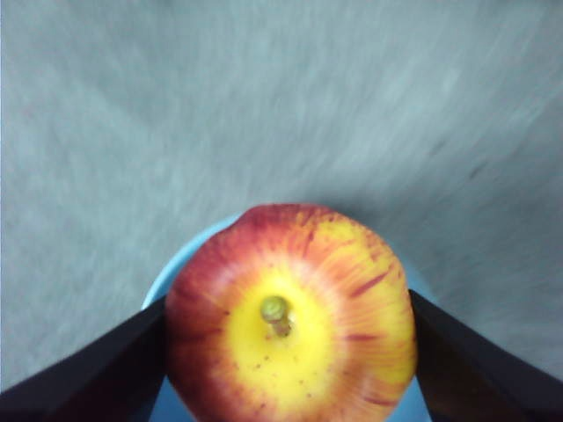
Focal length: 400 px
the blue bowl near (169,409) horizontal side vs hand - left
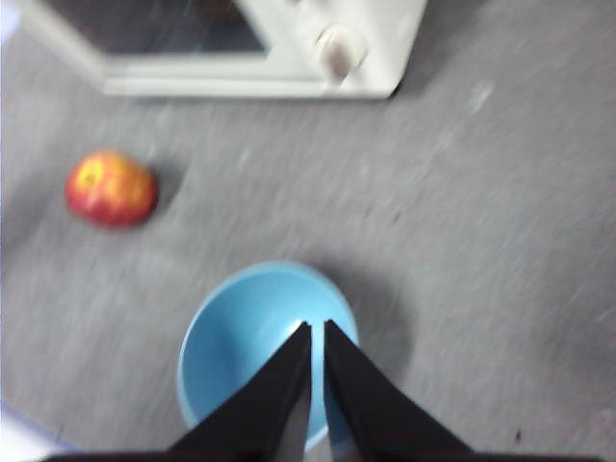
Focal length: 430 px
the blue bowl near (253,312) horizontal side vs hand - left
